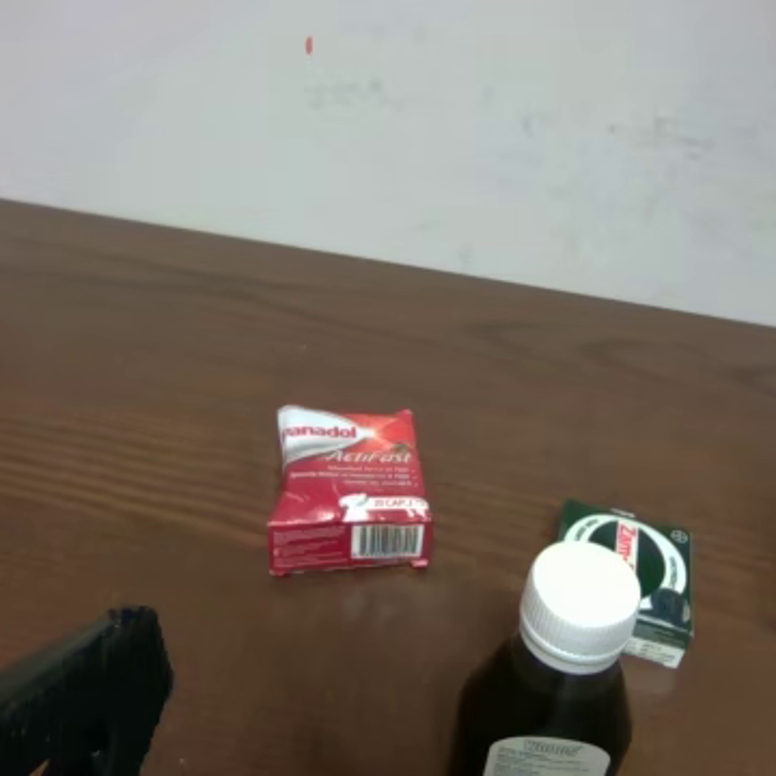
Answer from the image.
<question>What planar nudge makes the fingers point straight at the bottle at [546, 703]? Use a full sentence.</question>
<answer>Lining the jaws up with the bottle at [546, 703] requires a translation of 1.8 cm to the right and 8.5 cm down.</answer>
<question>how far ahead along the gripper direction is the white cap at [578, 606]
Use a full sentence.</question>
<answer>The along-axis distance from the fingertips to the white cap at [578, 606] works out to 6.3 cm.</answer>
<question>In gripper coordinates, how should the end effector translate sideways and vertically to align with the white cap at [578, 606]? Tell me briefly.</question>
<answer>Go 2.5 cm to the right and 5.4 cm down.</answer>
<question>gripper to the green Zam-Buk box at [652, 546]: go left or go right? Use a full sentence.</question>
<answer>From the hand's current position, the green Zam-Buk box at [652, 546] is to the right.</answer>
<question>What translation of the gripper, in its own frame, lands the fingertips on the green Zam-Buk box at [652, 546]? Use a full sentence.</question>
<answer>Go 7.7 cm to the right, 13.1 cm down and 18.3 cm forward.</answer>
